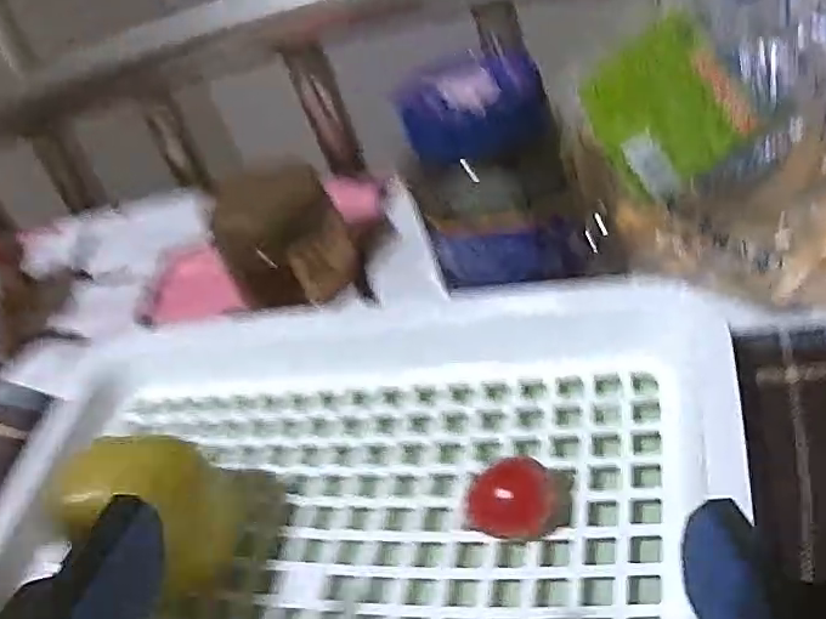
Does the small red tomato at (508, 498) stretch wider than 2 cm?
Yep
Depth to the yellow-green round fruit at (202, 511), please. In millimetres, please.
Approximately 256 mm
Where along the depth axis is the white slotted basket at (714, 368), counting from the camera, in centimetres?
Approximately 25.6 cm
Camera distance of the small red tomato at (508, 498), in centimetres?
Approximately 24.2 cm
